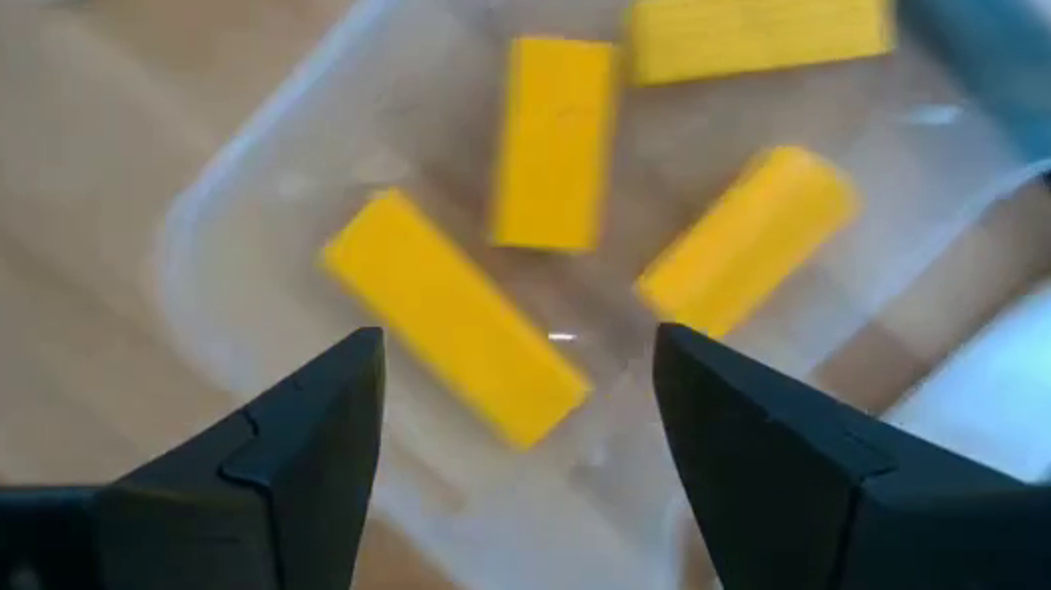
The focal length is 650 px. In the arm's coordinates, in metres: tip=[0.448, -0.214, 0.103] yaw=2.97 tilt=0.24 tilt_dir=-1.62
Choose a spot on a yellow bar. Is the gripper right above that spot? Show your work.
Yellow bar: pixel (409, 276)
Spot straight below the gripper: (504, 261)
Error right in the picture ~ -0.029 m
Error up in the picture ~ -0.002 m
Picture right, in the arm's axes = (cos(yaw), sin(yaw)) = (cos(2.97), sin(2.97)) = (-0.985, 0.171)
Picture up, in the arm's axes = (-sin(yaw), cos(yaw)) = (-0.171, -0.985)
Move = error right * picture right + error up * picture up = -0.029 * (-0.985, 0.171) + (-0.002) * (-0.171, -0.985) = (0.029, -0.003) m
Target = tip + move = (0.448, -0.214) + (0.029, -0.003) = (0.477, -0.217) m
Length of the move = sqrt(0.029**2 + (-0.003)**2) = 0.029 m
Lined up (within 0.02 m)? 0.029 >= 0.02, so no
